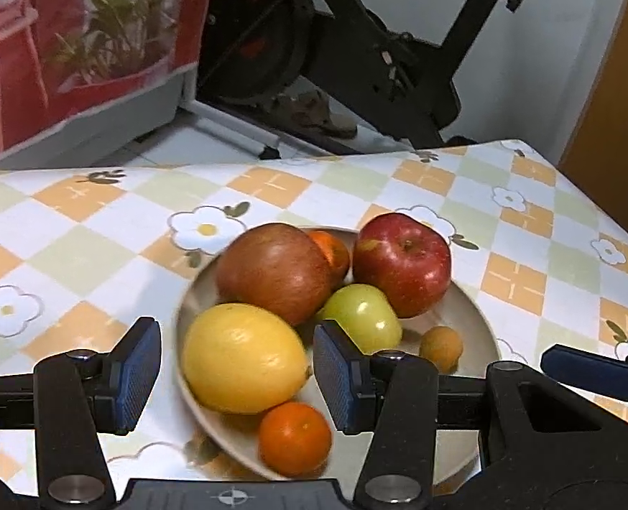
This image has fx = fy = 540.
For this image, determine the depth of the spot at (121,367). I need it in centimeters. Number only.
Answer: 10.6
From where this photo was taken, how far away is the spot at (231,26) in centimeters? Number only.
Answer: 126.9
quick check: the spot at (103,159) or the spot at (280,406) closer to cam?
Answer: spot at (280,406)
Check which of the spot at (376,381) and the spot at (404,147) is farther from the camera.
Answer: spot at (404,147)
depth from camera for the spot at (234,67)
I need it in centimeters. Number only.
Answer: 134.3
